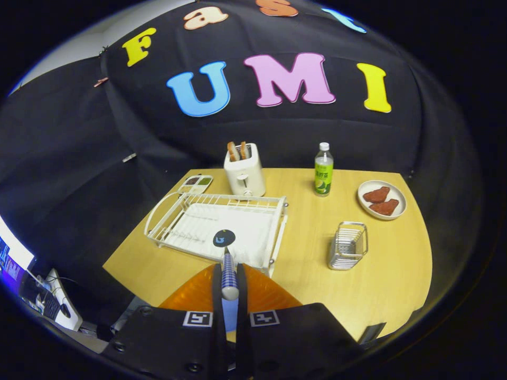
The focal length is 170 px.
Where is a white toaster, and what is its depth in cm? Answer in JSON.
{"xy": [245, 171], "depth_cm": 57.1}
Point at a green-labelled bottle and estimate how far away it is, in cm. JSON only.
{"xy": [324, 170], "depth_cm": 49.9}
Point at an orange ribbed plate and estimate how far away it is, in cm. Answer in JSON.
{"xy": [190, 293], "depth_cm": 9.0}
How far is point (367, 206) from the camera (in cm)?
44.0
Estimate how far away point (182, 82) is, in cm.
64.4
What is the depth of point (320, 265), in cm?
37.2
